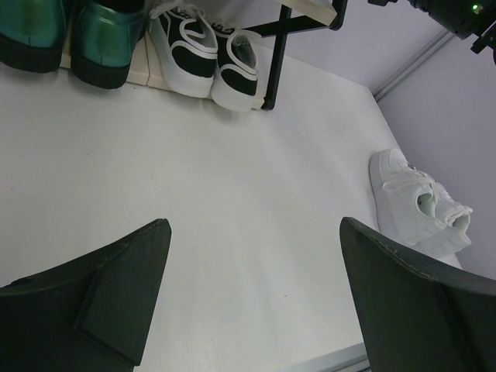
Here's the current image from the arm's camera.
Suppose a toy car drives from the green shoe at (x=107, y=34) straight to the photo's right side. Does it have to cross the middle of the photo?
Yes
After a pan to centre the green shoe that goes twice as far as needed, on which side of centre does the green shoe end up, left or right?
Right
